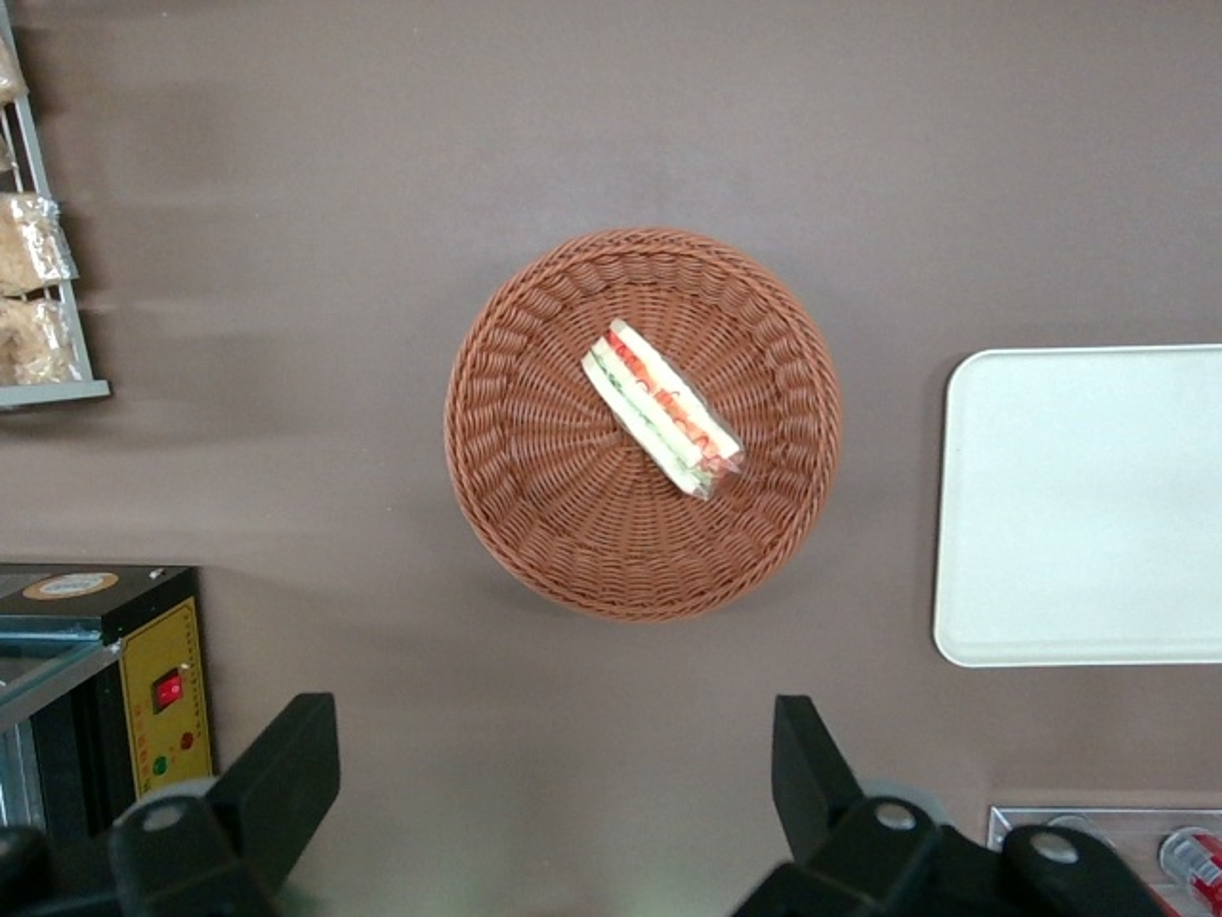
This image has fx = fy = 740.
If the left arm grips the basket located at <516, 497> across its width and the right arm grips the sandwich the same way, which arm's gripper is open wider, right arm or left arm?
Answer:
left arm
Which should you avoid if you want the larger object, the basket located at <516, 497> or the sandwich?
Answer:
the sandwich
